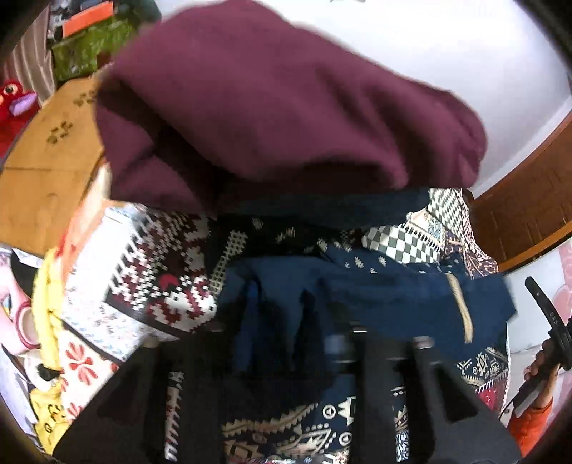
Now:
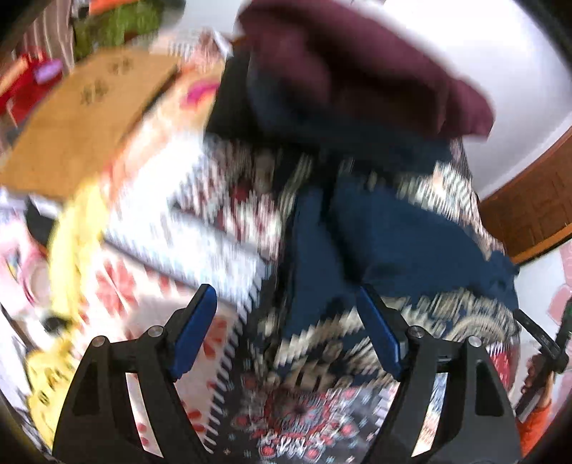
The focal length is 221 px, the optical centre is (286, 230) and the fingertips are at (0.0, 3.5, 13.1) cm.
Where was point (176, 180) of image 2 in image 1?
[108, 269]
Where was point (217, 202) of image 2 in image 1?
[147, 290]
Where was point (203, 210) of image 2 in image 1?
[134, 300]
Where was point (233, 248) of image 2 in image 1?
[165, 335]
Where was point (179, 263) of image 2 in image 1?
[120, 350]
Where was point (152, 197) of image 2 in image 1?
[92, 283]
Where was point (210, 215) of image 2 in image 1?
[140, 305]
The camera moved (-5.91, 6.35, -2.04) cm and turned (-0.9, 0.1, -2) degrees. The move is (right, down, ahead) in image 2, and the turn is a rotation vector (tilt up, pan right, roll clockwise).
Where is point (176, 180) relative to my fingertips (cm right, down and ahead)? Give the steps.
Same point in image 1: (108, 269)
Lens distortion: too large to triangulate
Depth by eye ≈ 15.2 cm
Right of the camera ≈ -8.5 cm
Down from the camera ≈ -3.9 cm
Offset = (right, down, depth) − fingertips = (-8.5, -3.9, 15.2) − (0.0, 3.5, 13.1) = (-8.5, -7.4, 2.1) cm
Would the fingertips close on that exact spot? no
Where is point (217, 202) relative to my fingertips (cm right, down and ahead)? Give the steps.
Same point in image 1: (147, 290)
Lens distortion: too large to triangulate
Depth by eye ≈ 16.8 cm
Right of the camera ≈ -5.5 cm
Down from the camera ≈ -2.2 cm
Offset = (right, down, depth) − fingertips = (-5.5, -2.2, 16.8) − (0.0, 3.5, 13.1) = (-5.5, -5.7, 3.7) cm
Would the fingertips close on that exact spot? no
